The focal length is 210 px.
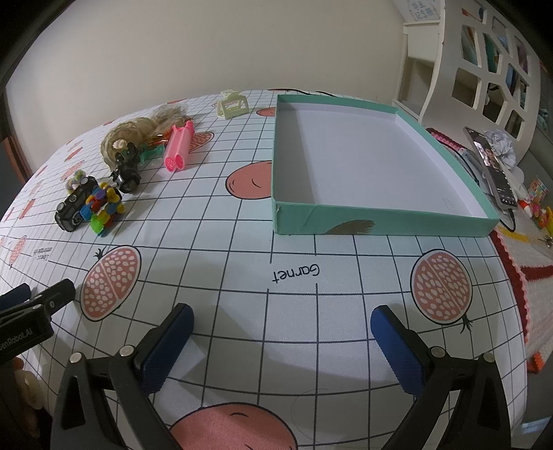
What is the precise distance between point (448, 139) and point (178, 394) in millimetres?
530

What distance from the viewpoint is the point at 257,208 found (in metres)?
0.168

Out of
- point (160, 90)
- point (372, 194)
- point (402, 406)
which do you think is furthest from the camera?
point (160, 90)

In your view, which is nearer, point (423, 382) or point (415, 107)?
point (423, 382)

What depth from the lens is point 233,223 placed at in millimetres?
158

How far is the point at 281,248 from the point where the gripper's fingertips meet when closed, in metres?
0.037

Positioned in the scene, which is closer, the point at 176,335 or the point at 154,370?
the point at 154,370

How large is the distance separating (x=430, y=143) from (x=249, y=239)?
296 millimetres

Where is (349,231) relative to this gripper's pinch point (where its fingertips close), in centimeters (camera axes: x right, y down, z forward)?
(4.8, -4.6, 1.8)

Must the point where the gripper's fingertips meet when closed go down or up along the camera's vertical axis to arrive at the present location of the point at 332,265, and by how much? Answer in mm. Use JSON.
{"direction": "up", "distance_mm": 23}

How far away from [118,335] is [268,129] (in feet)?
0.956

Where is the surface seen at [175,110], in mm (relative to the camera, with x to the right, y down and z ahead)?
(-189, -241, 293)

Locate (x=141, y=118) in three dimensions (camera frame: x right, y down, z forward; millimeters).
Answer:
(-207, -187, 225)

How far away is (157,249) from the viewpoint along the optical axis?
143mm

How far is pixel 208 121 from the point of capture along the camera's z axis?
0.306 m

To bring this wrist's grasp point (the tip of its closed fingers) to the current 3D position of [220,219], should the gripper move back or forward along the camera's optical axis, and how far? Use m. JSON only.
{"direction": "forward", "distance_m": 0.032}

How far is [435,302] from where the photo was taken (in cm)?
11.6

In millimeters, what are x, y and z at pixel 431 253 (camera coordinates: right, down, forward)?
(122, 7, 141)

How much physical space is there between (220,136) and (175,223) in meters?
0.167

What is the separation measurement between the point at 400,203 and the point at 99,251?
281mm

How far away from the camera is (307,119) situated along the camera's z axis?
0.286m

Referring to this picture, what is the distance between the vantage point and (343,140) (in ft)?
0.802

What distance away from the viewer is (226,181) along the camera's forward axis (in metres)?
0.192

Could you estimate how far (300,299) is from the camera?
0.122 m

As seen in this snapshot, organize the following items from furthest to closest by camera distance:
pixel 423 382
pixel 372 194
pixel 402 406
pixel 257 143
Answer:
1. pixel 257 143
2. pixel 372 194
3. pixel 402 406
4. pixel 423 382

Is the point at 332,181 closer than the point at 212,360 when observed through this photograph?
No

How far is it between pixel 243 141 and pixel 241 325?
222 mm
